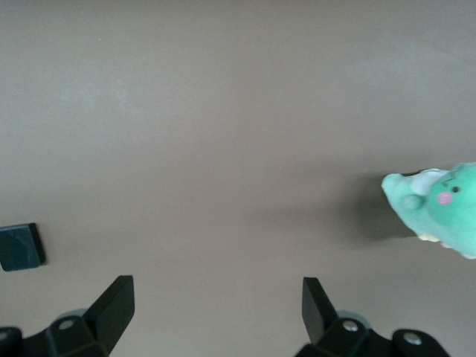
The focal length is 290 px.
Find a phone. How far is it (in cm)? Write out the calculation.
Pixel: (20, 248)
Edges: (17, 224), (24, 269)
Apparent size = sqrt((24 - 17)**2 + (269 - 224)**2) = 46 px
True size ~ 8.8 cm
Depth = focal length * true size / apparent size = 290 * 8.8 / 46 = 55.5 cm
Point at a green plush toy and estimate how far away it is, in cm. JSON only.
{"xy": [439, 209], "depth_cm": 38.1}
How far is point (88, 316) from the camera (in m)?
0.115
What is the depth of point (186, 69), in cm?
48.1
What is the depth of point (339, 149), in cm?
50.7
